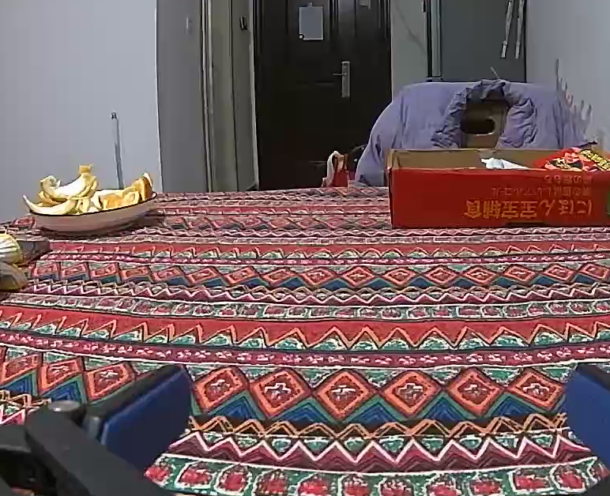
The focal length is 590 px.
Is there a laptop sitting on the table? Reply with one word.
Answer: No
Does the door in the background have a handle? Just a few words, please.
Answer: Yes, a metal one.
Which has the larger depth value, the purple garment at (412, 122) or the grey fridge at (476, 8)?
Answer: grey fridge
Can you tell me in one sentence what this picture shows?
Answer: A table covered with a colourful geometric-patterned cloth holds a bowl of peels and an open red cardboard box, with a purple-covered chair and a dark door behind it.
